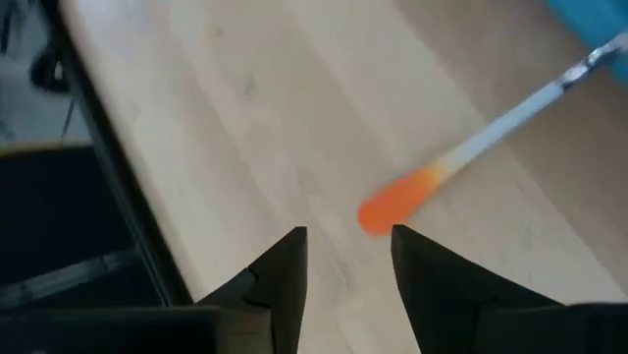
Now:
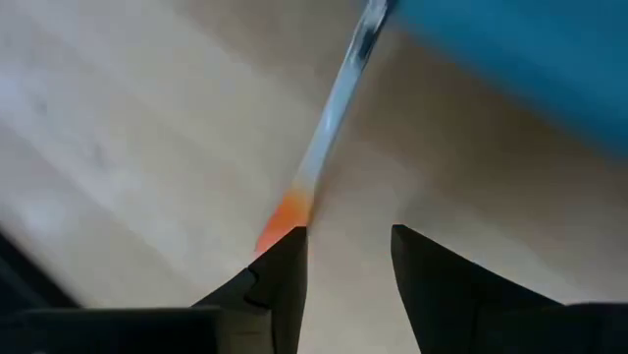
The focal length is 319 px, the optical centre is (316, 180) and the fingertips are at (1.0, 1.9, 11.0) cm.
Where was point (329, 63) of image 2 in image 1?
[513, 86]
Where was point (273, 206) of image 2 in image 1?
[395, 178]
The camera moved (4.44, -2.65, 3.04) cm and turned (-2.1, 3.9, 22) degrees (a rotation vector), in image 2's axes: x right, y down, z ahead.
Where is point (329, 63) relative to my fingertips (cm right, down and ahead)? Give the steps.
In image 1: (513, 86)
Lens distortion: small
Without the rotation = (513, 86) rotated by (2.1, -3.9, -22) degrees = (437, 15)
Parallax in x = 437 - 329 = 108 px
Pixels from centre = 437 - 316 = 121 px
Depth = (focal length * move right - pixels from centre * move ahead) / parallax = (319 * 4.44 - 121 * 3.04) / 108 = (1416.36 - 367.84) / 108 = 1048.52 / 108 = 9.7 cm
Right of the camera = (x - centre x) * depth / focal length = (329 - 316) * 9.7 / 319 = 0.4 cm
Down from the camera = (y - centre y) * depth / focal length = (63 - 180) * 9.7 / 319 = -3.6 cm
Offset = (right, down, depth) - fingertips = (0.4, -3.6, 9.7) - (1.0, 1.9, 11.0) = (-0.6, -5.5, -1.3) cm
Between the fingers? no
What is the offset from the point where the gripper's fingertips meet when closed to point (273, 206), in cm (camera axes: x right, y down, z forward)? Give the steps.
In image 1: (395, 178)
Lens distortion: small
Without the rotation = (395, 178) rotated by (2.1, -3.9, -22) degrees = (364, 142)
Parallax in x = 364 - 273 = 91 px
Pixels from centre = 364 - 316 = 48 px
Depth = (focal length * move right - pixels from centre * move ahead) / parallax = (319 * 4.44 - 48 * 3.04) / 91 = (1416.36 - 145.92) / 91 = 1270.44 / 91 = 14.0 cm
Right of the camera = (x - centre x) * depth / focal length = (273 - 316) * 14.0 / 319 = -1.9 cm
Down from the camera = (y - centre y) * depth / focal length = (206 - 180) * 14.0 / 319 = 1.1 cm
Offset = (right, down, depth) - fingertips = (-1.9, 1.1, 14.0) - (1.0, 1.9, 11.0) = (-2.9, -0.8, 3.0) cm
Between the fingers? no
